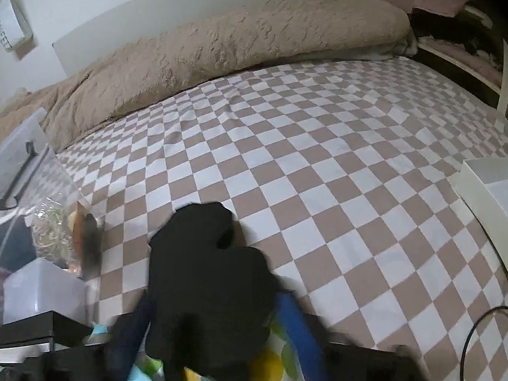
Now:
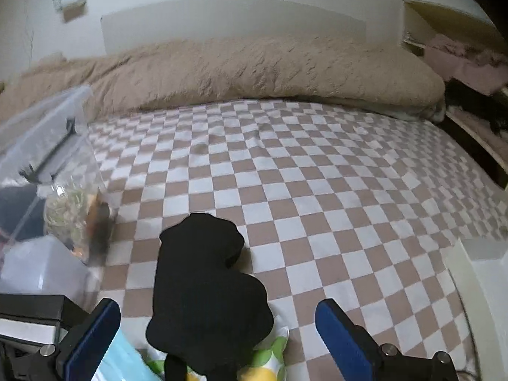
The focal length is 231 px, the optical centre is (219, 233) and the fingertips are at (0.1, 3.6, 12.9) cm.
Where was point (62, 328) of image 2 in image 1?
[56, 343]
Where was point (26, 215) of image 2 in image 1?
[5, 243]
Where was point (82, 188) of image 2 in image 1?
[60, 205]
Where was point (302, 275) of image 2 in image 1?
[300, 236]
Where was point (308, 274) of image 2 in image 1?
[307, 233]
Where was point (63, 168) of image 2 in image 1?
[31, 189]
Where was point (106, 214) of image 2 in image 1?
[94, 225]
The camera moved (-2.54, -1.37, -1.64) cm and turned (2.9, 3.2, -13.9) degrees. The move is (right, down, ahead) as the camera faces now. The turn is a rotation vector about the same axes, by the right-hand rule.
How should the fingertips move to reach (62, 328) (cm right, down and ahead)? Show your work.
Match in image 1: (56, 343)
Lens distortion: too large to triangulate
Depth: about 13.9 cm
Right of the camera: about -12.3 cm
Down from the camera: about 7.4 cm
From the fingertips = (right, down, depth) - fingertips = (-12.3, 7.4, 13.9) - (0.1, 3.6, 12.9) = (-12.4, 3.8, 1.0) cm
If I closed now, would that point be between the fingertips? no
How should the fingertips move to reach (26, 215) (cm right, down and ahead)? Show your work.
Match in image 1: (5, 243)
Lens distortion: too large to triangulate
Depth: about 16.5 cm
Right of the camera: about -18.7 cm
Down from the camera: about -1.7 cm
From the fingertips = (right, down, depth) - fingertips = (-18.7, -1.7, 16.5) - (0.1, 3.6, 12.9) = (-18.8, -5.3, 3.6) cm
If I closed now, would that point be between the fingertips? no
